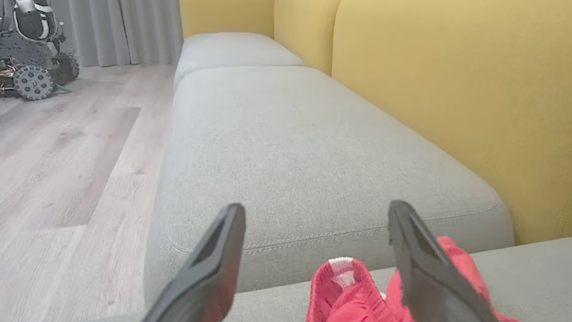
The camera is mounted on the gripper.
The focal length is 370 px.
Operator: What's the depth of the yellow backrest at 537,83 in this frame? [m] Reply in plain English.
Robot: From where the picture was taken, the yellow backrest at 537,83 is about 0.556 m away.
Operator: The surface at 523,80 or the surface at 7,302, farther from camera? Reply in plain English.
Robot: Between the surface at 523,80 and the surface at 7,302, the one lying at greater depth is the surface at 7,302.
Operator: Which is the more distant of the surface at 302,7 and the surface at 264,230? Reply in plain English.
Robot: Measured from the camera, the farther of the surface at 302,7 and the surface at 264,230 is the surface at 302,7.
Operator: The surface at 480,54 or the surface at 531,80: which one is farther away from the camera? Reply in plain English.
Robot: Of the surface at 480,54 and the surface at 531,80, the more distant from the viewpoint is the surface at 480,54.
Operator: What distance is the surface at 570,110 from the camera at? [m] Reply in plain English.
Robot: Along the camera's viewing axis, the surface at 570,110 is 0.504 m out.
Operator: Could you work out the distance between the yellow backrest at 537,83 and the surface at 570,110? [m] Reply in plain English.
Robot: The direct distance between the yellow backrest at 537,83 and the surface at 570,110 works out to 0.074 m.
Operator: Checking: how far is the surface at 302,7 from the surface at 523,80? [m] Reply in plain English.
Robot: A string stretched from the surface at 302,7 to the surface at 523,80 would measure 1.419 m.
